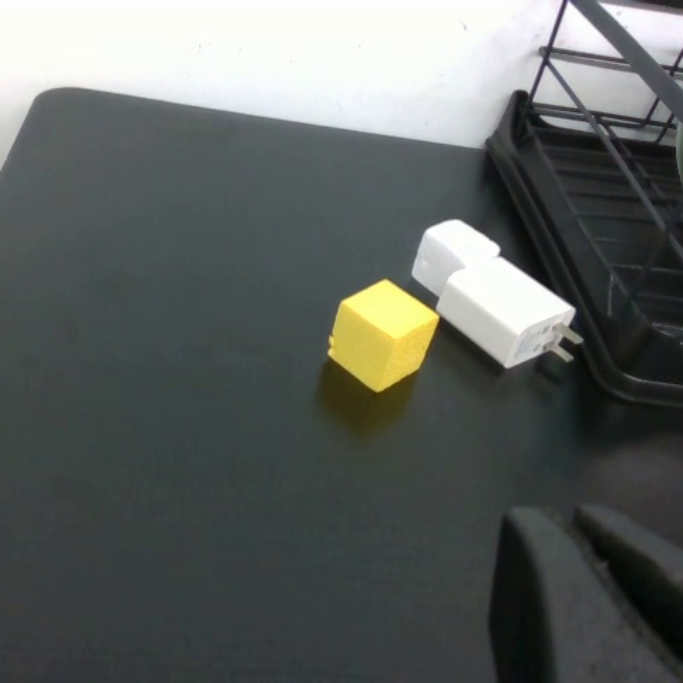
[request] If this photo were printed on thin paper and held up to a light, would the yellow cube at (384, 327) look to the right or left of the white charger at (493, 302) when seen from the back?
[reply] right
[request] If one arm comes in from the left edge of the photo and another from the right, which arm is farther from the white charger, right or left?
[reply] left
